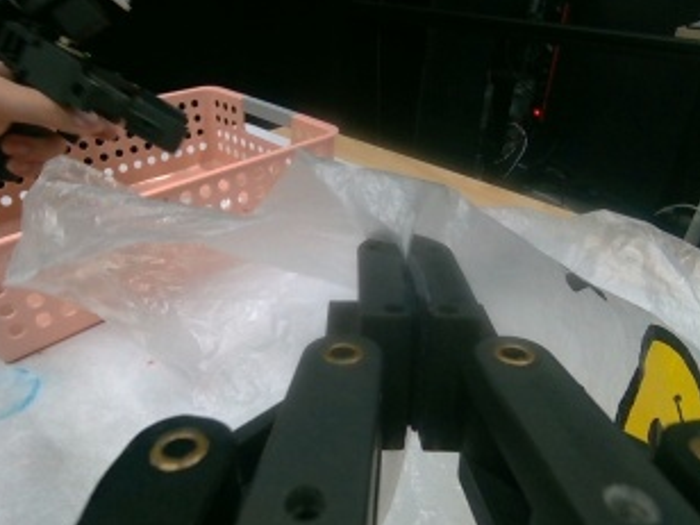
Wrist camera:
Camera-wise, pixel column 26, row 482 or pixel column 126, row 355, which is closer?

pixel column 26, row 482

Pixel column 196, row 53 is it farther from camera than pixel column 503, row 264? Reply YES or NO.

YES

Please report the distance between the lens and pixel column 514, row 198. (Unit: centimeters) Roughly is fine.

52 centimetres

